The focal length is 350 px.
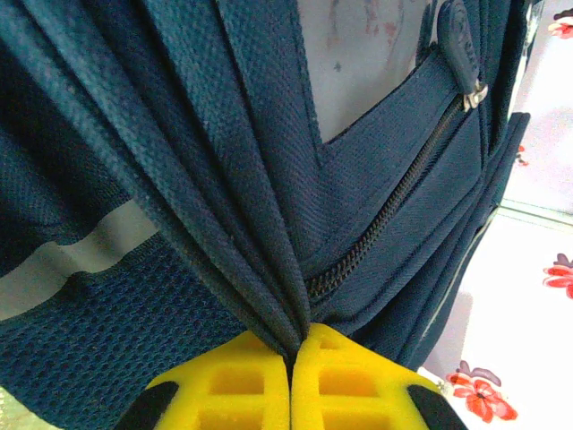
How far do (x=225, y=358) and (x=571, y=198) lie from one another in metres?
0.74

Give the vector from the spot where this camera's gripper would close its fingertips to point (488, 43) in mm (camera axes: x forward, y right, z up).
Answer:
(82, 102, 117)

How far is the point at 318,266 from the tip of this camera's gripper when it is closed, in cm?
1.9

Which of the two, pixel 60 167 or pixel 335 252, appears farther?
pixel 335 252

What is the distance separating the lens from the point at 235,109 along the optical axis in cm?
6.5

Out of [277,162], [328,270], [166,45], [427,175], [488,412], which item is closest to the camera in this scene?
[166,45]

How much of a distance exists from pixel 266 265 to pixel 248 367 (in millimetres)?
21

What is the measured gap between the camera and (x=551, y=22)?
14.32 inches

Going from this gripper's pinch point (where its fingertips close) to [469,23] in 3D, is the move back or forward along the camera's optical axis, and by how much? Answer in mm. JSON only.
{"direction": "forward", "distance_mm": 65}

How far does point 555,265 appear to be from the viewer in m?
0.66

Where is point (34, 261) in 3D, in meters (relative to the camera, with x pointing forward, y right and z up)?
(0.077, -0.056, -0.010)

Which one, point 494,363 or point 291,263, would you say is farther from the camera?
point 494,363

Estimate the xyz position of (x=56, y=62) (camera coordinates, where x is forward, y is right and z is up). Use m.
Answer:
(0.050, -0.033, 0.022)

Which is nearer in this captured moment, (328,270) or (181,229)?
(181,229)

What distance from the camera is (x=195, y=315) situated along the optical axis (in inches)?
3.81

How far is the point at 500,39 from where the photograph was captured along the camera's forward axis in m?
0.18

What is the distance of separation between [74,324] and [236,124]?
0.208ft

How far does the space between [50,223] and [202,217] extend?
0.04 m

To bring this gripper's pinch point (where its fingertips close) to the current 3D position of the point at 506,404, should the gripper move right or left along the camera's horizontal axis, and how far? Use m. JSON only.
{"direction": "right", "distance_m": 0.384}

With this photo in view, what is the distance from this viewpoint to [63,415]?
9.0cm

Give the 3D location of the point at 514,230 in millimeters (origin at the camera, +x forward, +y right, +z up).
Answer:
(718, 469, -33)

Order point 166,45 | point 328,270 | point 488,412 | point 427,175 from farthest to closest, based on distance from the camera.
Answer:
point 488,412, point 427,175, point 328,270, point 166,45

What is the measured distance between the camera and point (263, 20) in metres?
0.06

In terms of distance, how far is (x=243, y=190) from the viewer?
70 mm

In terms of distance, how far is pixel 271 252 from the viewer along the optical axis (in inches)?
2.95

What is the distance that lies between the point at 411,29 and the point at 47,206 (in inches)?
6.18

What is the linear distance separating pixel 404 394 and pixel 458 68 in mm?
152
